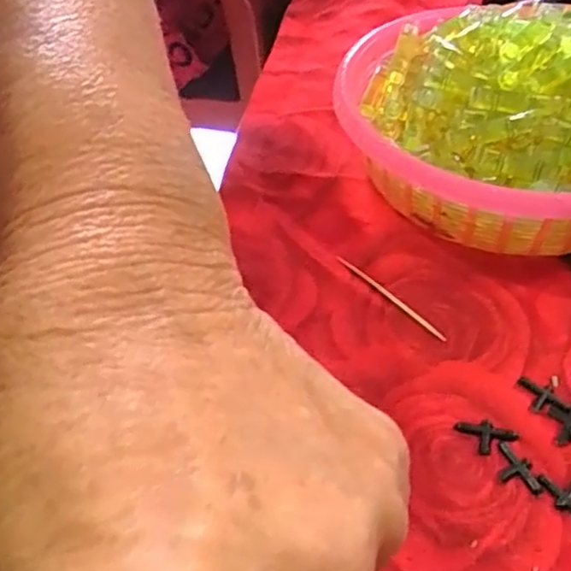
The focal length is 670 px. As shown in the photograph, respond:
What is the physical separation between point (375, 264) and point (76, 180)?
179mm

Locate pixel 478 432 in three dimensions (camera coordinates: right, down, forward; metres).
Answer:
(0.069, 0.052, 0.239)

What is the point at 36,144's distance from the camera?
0.14 metres

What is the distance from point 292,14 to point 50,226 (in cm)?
37.4

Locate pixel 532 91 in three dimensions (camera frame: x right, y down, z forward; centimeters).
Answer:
(11.4, -9.0, 29.9)

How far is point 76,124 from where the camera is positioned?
140mm

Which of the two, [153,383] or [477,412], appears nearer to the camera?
[153,383]

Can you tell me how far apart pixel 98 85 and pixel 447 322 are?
6.82 inches

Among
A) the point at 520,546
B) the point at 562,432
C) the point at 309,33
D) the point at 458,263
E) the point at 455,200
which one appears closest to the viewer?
the point at 520,546

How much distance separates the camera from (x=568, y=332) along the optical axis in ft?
0.88

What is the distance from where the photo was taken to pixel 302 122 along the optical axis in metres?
0.37

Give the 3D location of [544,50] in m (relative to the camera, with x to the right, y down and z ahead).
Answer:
(0.123, -0.111, 0.305)

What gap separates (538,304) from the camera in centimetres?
27.5

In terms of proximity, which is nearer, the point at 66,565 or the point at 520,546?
the point at 66,565

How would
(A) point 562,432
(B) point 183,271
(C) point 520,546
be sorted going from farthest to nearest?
(A) point 562,432 > (C) point 520,546 > (B) point 183,271

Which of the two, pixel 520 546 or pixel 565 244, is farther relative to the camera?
pixel 565 244

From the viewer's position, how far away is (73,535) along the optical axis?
0.10 meters

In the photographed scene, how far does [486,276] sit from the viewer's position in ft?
0.95

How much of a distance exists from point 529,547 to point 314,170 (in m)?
0.20

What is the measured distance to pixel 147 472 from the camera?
10.7 cm

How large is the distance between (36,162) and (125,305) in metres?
0.04

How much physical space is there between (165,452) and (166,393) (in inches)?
0.42

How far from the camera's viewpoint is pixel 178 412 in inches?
4.51
